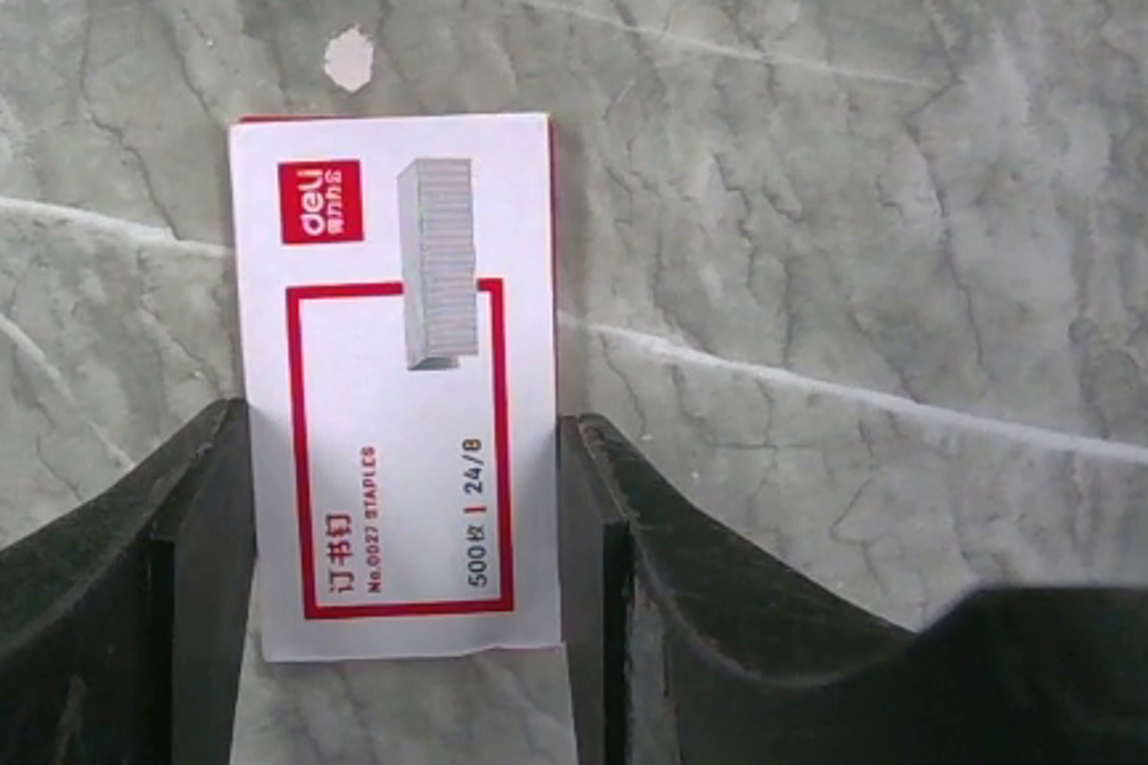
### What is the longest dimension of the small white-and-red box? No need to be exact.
Around 0.07 metres, longest side.

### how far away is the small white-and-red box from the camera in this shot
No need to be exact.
0.14 metres from the camera.

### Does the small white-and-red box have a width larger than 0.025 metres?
yes

